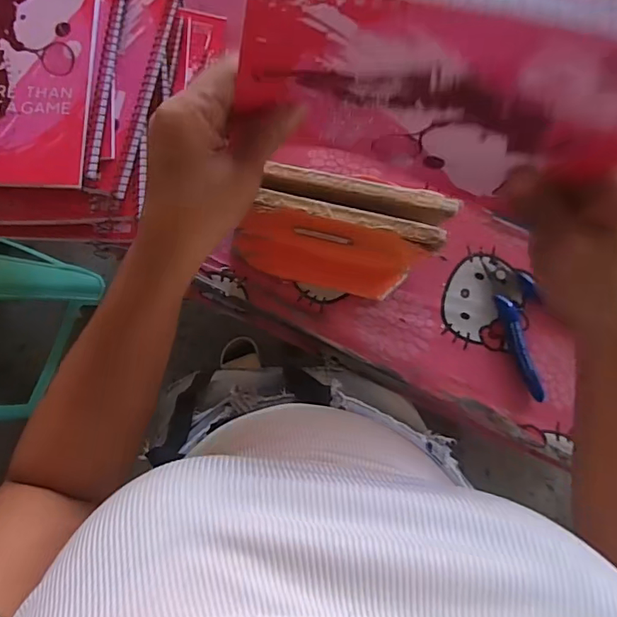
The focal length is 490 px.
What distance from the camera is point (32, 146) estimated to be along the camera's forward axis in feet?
1.081

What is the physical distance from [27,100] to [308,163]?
0.247 m

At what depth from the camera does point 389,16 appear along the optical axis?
0.584 feet

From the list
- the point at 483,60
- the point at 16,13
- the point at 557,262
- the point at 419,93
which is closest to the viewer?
the point at 483,60

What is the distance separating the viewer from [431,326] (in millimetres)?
458

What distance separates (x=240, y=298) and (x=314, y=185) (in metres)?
0.145

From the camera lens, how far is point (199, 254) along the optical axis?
25.5cm

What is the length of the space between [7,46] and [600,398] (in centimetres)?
47.0

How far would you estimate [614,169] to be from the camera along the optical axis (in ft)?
0.873

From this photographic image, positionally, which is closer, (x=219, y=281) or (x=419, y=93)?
(x=419, y=93)

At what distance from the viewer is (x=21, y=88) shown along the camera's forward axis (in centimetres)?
33.2

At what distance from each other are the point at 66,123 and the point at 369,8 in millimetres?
262

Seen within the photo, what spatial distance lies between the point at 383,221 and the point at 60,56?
0.273 m

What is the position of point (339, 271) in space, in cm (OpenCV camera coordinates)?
(2.3, -3.6, 44.9)

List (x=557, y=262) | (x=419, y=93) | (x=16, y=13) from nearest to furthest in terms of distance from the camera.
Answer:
(x=419, y=93), (x=557, y=262), (x=16, y=13)

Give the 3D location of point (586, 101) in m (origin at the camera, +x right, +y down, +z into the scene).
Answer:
(0.115, -0.090, 0.228)

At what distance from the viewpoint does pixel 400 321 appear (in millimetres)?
456

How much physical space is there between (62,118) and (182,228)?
182 mm

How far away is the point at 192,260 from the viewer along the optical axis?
0.837 ft

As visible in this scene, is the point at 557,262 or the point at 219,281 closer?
the point at 557,262

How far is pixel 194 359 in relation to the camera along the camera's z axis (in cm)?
126.1

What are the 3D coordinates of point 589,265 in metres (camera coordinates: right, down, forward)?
(0.141, -0.024, 0.281)

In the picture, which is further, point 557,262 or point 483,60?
point 557,262
